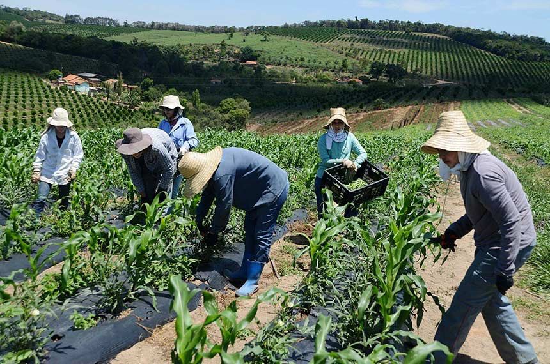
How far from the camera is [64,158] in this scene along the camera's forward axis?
4.85 meters

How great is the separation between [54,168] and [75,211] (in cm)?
65

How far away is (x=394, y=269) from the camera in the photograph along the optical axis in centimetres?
300

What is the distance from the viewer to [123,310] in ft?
10.7

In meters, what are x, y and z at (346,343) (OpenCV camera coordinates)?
(0.55, 1.23, 3.00)

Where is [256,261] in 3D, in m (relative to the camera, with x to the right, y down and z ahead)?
(-0.18, 0.77, 3.85)

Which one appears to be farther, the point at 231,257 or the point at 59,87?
the point at 59,87

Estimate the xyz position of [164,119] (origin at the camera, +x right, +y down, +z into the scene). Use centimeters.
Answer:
(-153, -86, 547)

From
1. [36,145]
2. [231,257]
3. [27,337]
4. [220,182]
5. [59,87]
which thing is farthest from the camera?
[59,87]

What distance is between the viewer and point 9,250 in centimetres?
393

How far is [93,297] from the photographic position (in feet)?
10.8

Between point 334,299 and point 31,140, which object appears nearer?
point 334,299

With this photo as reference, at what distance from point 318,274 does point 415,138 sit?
12801 mm

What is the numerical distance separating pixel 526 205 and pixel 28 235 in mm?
4705

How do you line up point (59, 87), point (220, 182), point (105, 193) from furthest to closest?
1. point (59, 87)
2. point (105, 193)
3. point (220, 182)

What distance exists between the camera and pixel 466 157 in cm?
269

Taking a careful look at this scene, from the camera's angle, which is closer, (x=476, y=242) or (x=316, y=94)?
(x=476, y=242)

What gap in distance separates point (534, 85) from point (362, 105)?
3422cm

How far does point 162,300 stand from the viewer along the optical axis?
3.48 meters

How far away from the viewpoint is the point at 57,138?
482 cm

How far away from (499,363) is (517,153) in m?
13.9

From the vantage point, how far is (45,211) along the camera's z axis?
4918 mm

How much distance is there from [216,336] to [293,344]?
0.71 metres
